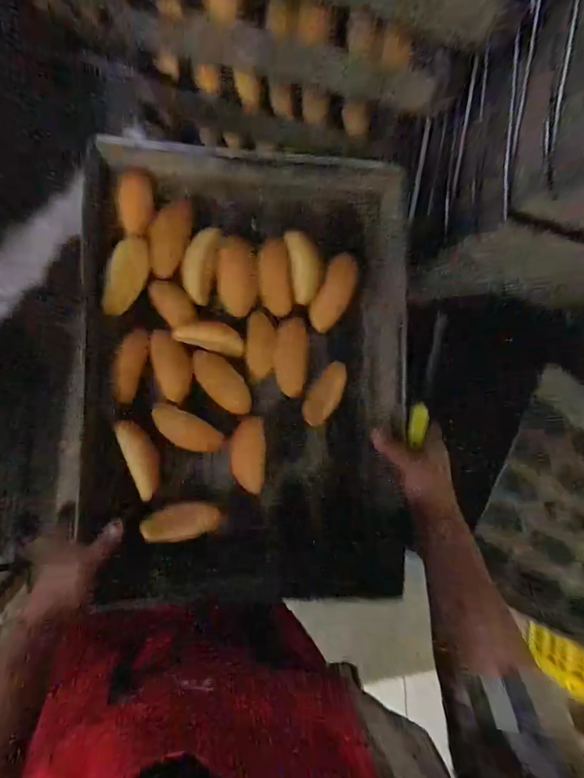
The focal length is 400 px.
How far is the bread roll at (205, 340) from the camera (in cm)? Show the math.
Opposite edges: (172, 331), (244, 351)
Real size: about 8.9 cm
Size in pixels = sqrt((244 - 172)^2 + (351 - 331)^2) = 75 px
Distance = focal length * real size / size in pixels = 400 * 8.9 / 75 = 47.5 cm
